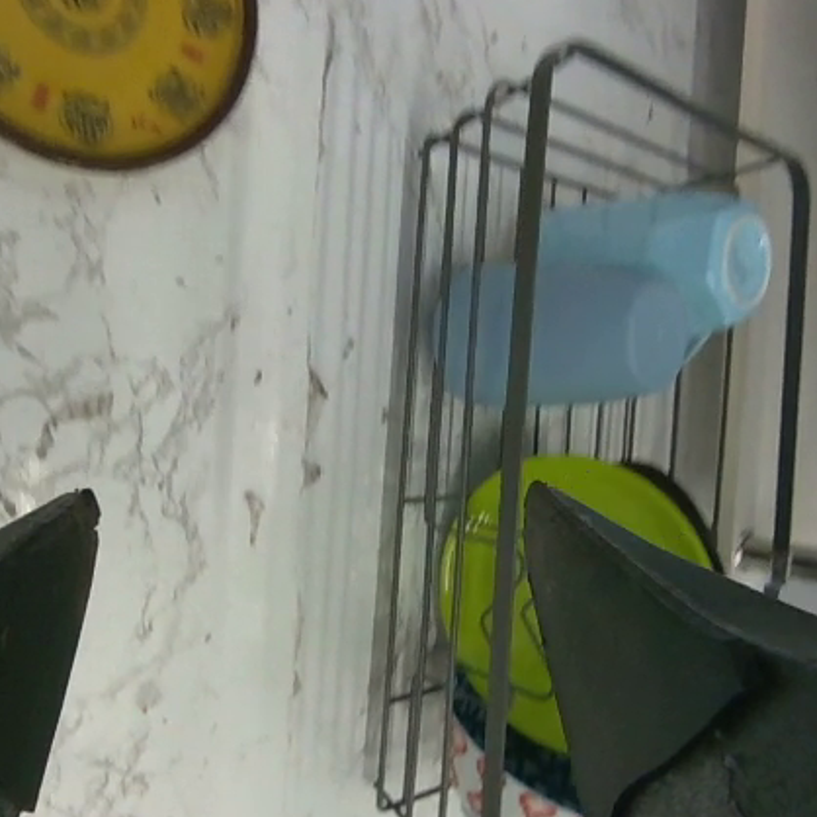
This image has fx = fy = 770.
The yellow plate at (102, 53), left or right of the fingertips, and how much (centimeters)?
left by 8.6
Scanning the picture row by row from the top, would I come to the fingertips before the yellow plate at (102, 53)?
no
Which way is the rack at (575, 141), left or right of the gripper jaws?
right
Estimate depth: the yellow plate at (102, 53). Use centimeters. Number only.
31.4
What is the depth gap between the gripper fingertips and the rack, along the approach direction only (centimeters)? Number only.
37.9
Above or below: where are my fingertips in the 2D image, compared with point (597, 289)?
below
